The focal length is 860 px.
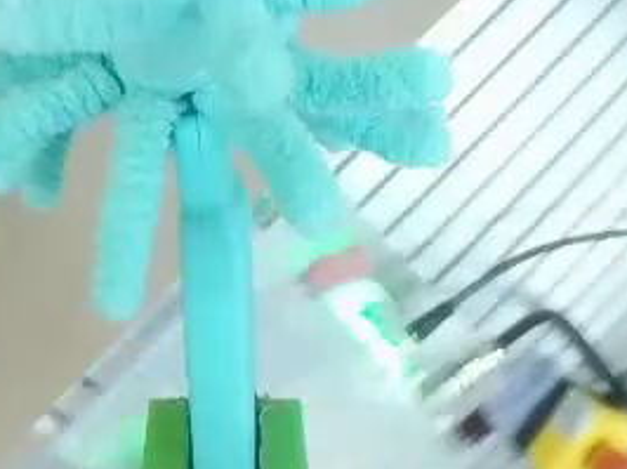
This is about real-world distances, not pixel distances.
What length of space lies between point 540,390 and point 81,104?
0.604 meters

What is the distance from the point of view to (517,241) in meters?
0.591

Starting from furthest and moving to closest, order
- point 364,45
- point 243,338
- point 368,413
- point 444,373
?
point 444,373 → point 368,413 → point 364,45 → point 243,338

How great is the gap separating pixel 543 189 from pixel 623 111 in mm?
86

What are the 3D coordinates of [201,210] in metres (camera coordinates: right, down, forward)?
(-0.014, -0.003, 0.109)

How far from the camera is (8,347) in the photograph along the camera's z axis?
1.035 feet

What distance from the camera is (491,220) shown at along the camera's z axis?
22.56 inches

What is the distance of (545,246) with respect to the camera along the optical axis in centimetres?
60.0

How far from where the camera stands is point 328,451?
41.1 cm

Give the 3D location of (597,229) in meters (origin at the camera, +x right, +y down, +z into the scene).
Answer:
(0.215, -0.004, 0.622)

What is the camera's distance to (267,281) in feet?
1.663

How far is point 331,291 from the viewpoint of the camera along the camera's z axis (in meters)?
0.518

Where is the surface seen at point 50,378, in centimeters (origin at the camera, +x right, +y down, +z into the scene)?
(-10.5, 5.8, 32.9)

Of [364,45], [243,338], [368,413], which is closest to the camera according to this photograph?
[243,338]

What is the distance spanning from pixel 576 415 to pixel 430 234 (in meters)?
0.215

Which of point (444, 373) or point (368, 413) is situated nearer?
point (368, 413)

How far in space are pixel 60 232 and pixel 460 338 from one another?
323mm

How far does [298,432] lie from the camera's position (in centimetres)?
13.3

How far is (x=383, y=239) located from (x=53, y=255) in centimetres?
26.8

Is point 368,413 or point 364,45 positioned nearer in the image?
point 364,45

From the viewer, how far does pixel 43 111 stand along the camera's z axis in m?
0.101
